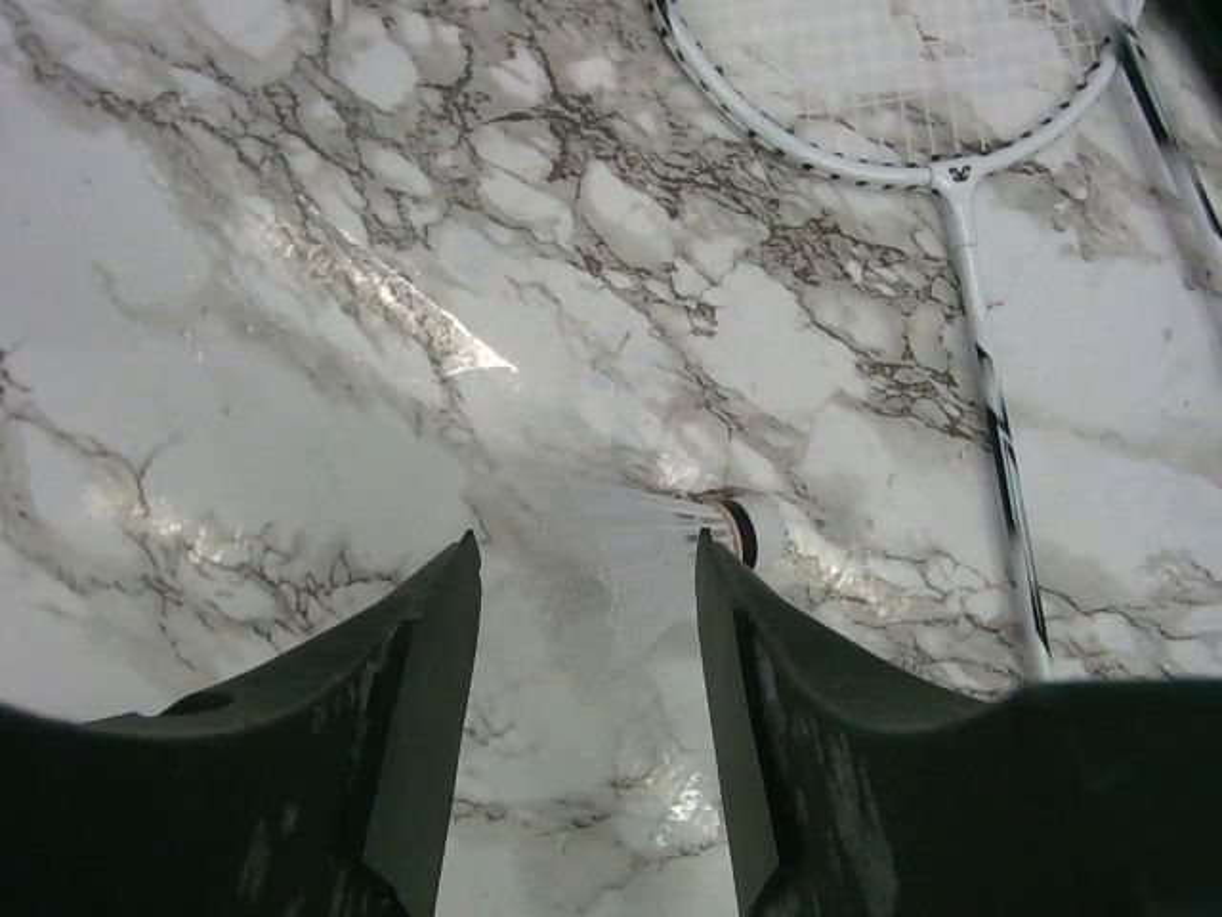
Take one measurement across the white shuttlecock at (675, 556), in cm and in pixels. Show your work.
Physical size: about 8.3 cm
Opposite edges: (548, 583), (786, 534)
Apparent size = sqrt((786 - 548)^2 + (583 - 534)^2) = 243 px
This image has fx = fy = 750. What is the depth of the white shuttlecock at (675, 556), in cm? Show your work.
Depth = focal length * physical size / apparent size = 750 * 8.3 / 243 = 25.6 cm
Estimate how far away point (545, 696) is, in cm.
25.8
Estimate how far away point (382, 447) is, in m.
0.246
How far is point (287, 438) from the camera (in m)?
0.241
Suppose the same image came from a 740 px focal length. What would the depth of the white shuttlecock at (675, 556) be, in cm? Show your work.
Depth = focal length * physical size / apparent size = 740 * 8.3 / 243 = 25.3 cm
